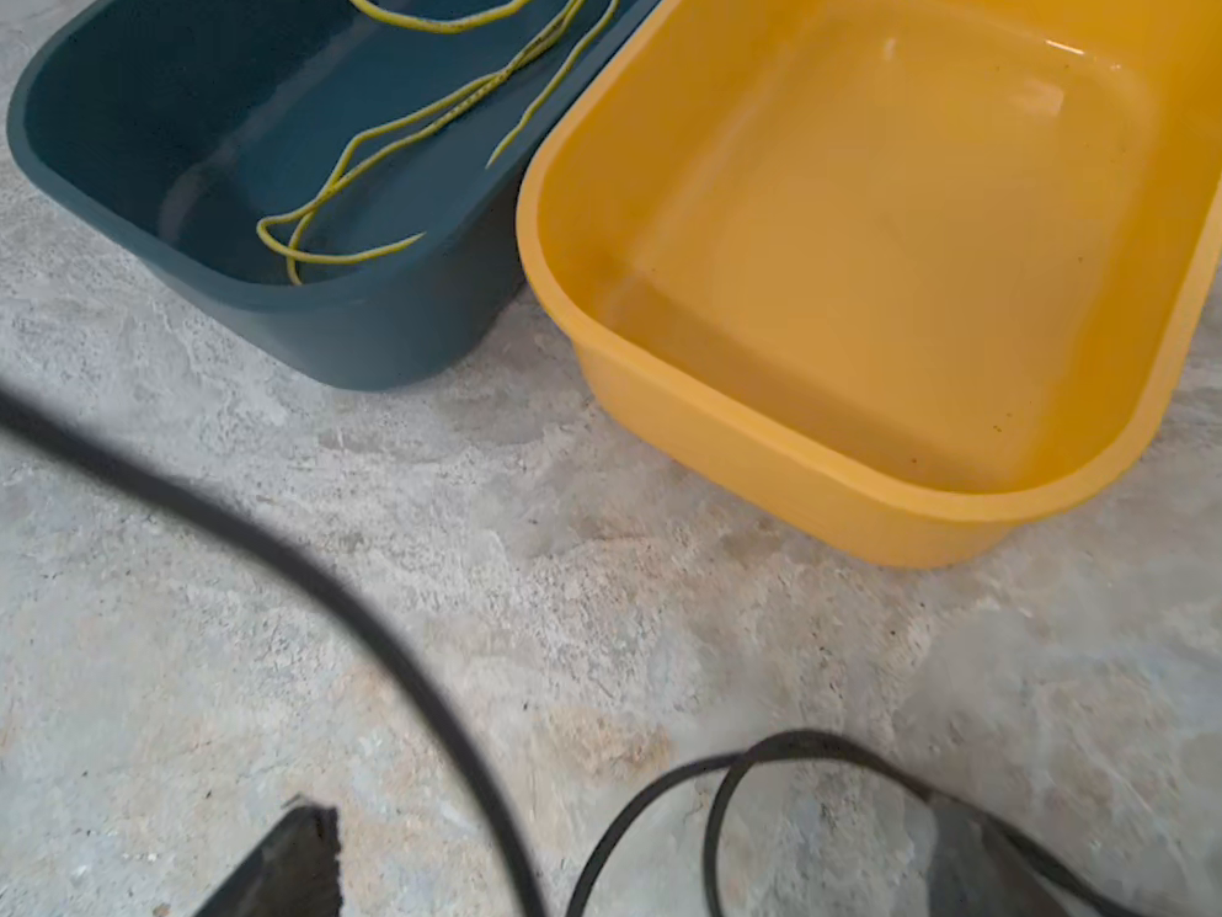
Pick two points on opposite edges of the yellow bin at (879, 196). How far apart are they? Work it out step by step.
Physical size ≈ 16.4 cm
Edge pixels: (603, 71), (1210, 281)
Size in the image = √((1210 - 603)² + (281 - 71)²) = 642 px
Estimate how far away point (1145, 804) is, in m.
0.202
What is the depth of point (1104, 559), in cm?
23.1
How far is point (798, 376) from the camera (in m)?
0.261
